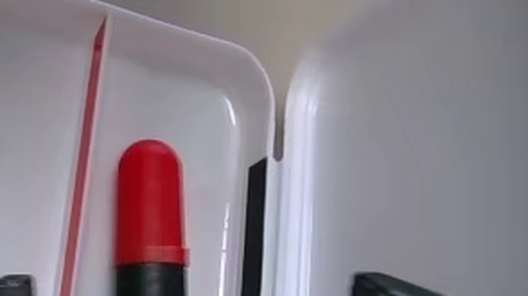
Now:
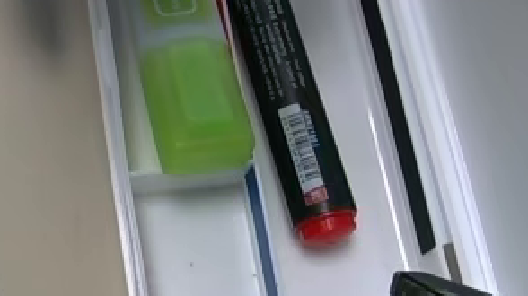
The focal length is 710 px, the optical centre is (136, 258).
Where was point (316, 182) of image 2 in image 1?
out of view
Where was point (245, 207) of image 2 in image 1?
out of view
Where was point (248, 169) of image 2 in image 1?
out of view
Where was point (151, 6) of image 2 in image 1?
out of view
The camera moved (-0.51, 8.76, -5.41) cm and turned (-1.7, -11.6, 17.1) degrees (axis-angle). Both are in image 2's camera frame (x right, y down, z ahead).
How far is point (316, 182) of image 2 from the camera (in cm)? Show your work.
Same point in image 1: out of view, so can't triangulate
Depth by eye ≈ 19.6 cm
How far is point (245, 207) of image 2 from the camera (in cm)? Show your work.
Same point in image 1: out of view, so can't triangulate
Depth by eye ≈ 20.4 cm
